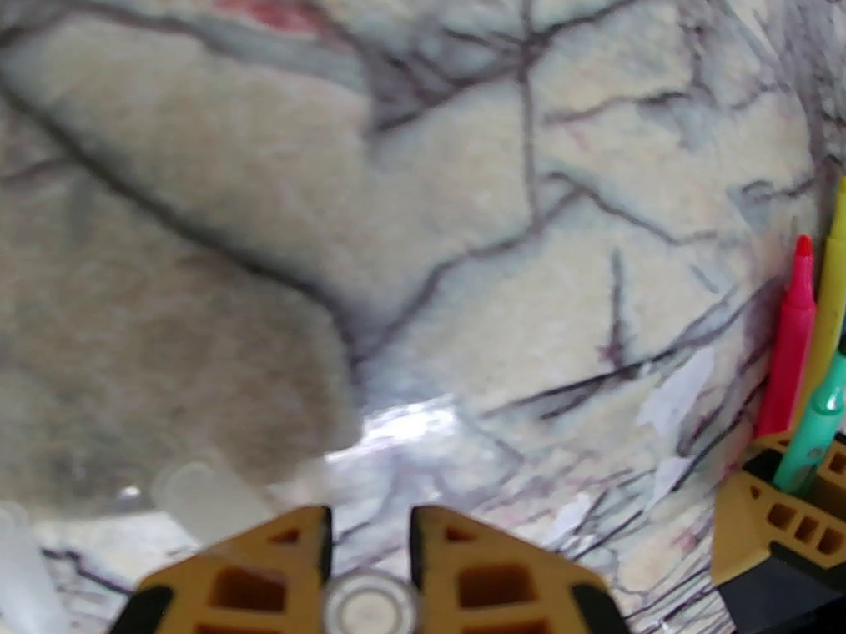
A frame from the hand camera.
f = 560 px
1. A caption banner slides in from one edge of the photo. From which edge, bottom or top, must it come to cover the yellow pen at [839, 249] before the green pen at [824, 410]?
top
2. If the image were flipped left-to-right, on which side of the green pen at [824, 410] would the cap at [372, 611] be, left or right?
right
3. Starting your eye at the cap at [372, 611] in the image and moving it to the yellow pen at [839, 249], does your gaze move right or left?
right
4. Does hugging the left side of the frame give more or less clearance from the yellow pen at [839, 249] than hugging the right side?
more
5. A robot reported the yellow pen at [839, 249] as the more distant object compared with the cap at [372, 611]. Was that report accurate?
yes
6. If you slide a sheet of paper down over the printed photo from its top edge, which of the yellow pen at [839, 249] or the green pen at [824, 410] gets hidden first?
the yellow pen
